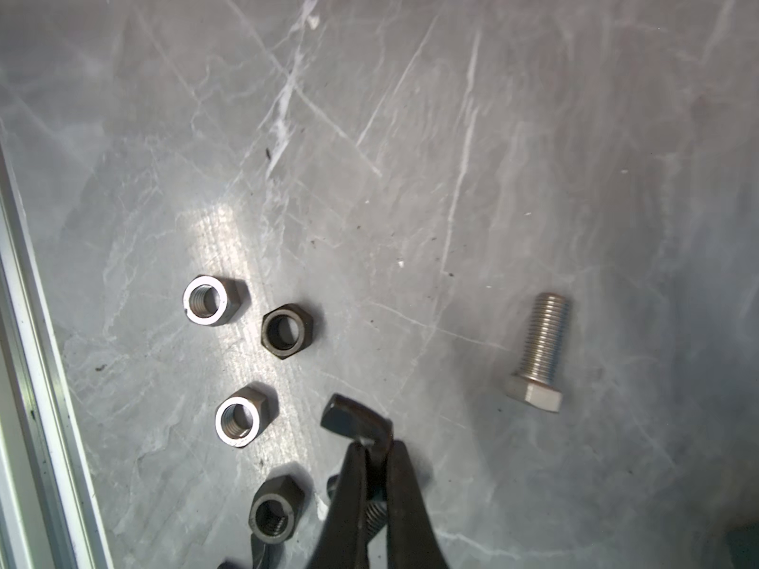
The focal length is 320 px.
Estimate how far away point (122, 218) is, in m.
0.183
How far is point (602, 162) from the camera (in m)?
0.165
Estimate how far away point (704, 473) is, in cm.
15.5
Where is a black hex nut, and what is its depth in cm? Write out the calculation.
Location: (278, 502)
Edges: (253, 499), (298, 517)
Size in the image = √((298 - 253)² + (517 - 499)²) = 48 px
True size ≈ 2.4 cm
Depth = focal length · true size / size in the image = 320 · 2.4 / 48 = 16.0 cm
